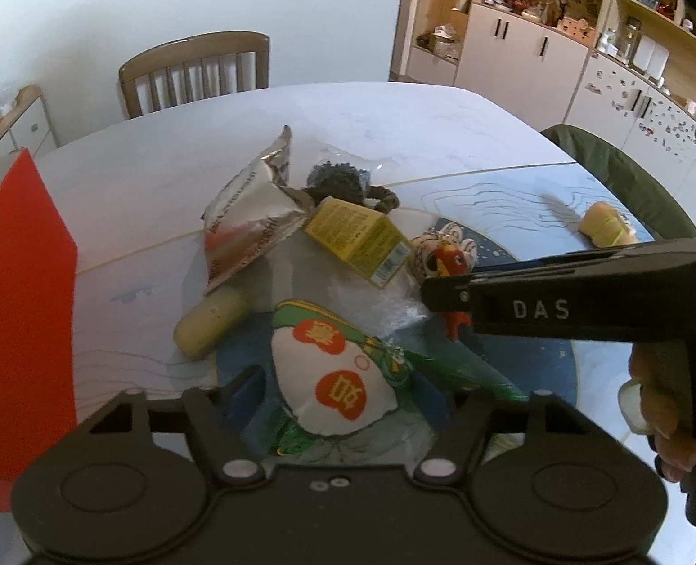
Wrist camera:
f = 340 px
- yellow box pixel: (361, 237)
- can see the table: yep
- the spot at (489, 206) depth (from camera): 30 centimeters
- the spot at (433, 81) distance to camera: 240 centimeters
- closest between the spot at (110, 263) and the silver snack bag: the silver snack bag
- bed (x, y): bed not found
